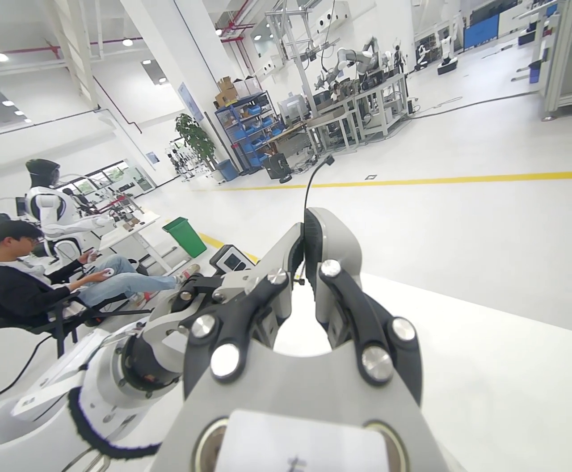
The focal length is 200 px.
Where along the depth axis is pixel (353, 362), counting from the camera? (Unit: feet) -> 0.2
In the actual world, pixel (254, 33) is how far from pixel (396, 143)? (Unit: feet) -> 19.3
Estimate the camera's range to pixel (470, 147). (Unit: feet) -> 6.8
